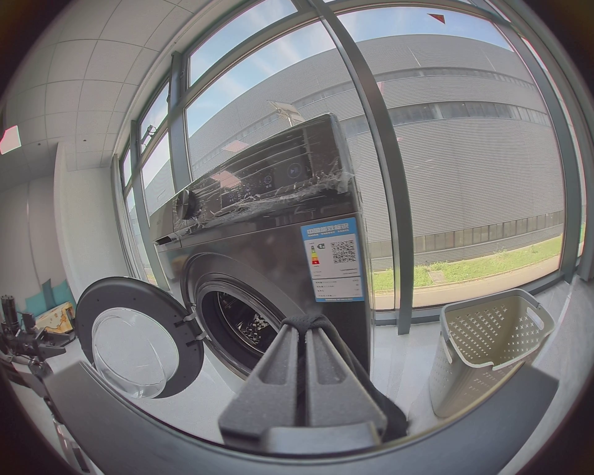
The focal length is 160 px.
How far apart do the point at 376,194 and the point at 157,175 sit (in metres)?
2.401

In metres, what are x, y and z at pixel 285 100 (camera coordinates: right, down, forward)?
(-0.077, -0.835, 0.791)

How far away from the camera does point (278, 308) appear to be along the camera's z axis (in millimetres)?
268

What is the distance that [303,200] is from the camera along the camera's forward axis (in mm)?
189

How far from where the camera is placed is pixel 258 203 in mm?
207

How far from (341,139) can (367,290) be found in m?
0.185

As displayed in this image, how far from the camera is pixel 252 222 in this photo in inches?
8.92

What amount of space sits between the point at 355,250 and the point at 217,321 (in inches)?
19.31

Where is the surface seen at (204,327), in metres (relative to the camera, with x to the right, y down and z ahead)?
(-0.288, 0.278, 0.414)

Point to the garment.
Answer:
(371,391)

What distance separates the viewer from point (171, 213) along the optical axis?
0.323 m

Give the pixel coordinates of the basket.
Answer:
[489, 347]

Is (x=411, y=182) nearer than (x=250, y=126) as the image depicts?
Yes

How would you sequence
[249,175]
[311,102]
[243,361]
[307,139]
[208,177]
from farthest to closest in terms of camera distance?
[311,102], [243,361], [208,177], [249,175], [307,139]

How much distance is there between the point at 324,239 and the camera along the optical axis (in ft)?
0.635

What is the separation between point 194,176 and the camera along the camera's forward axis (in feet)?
4.093

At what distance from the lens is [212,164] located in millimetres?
1120

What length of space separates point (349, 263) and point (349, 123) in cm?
81.5

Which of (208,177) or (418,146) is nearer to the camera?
(208,177)
